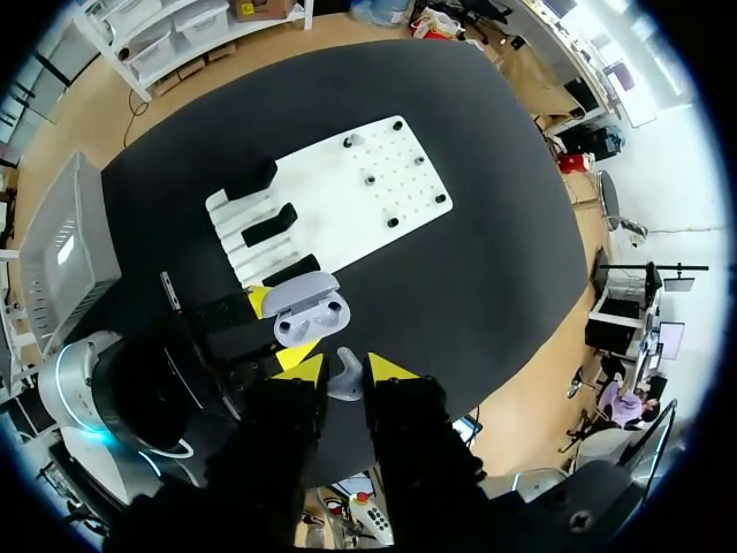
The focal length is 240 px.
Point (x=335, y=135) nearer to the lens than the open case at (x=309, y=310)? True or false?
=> False
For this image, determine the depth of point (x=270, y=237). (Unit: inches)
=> Approximately 10.8 inches
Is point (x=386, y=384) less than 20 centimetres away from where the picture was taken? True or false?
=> True
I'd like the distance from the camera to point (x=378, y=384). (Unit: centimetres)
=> Approximately 8.8 centimetres
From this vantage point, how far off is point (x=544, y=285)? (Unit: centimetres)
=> Approximately 36.3 centimetres
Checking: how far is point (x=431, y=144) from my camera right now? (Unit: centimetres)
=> Approximately 31.7 centimetres
